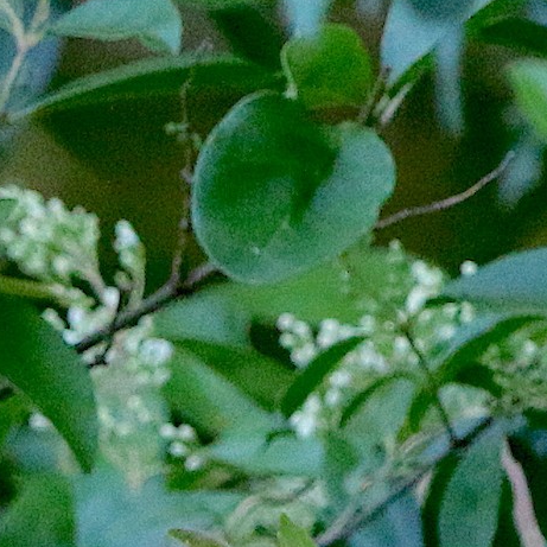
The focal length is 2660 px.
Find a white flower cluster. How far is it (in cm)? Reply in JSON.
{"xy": [93, 315], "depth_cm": 72.5}
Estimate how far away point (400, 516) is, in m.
0.684
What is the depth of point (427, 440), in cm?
70.4
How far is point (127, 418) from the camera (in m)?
0.734
